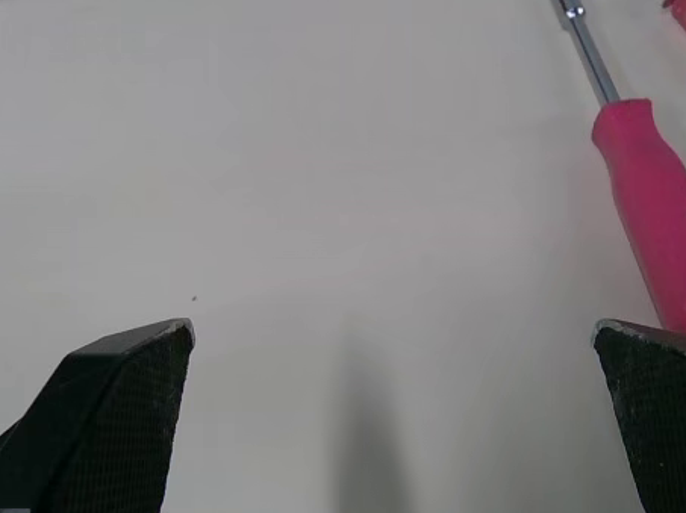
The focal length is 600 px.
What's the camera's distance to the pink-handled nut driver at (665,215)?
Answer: The pink-handled nut driver at (665,215) sits about 6.9 inches away.
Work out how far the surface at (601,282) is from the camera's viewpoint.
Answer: About 7.2 inches.
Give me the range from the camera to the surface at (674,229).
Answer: 6.8 inches or so.
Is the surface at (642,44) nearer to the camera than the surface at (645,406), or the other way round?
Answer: It looks like the surface at (645,406) is nearer.
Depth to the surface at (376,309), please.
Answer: Somewhere near 7.2 inches.
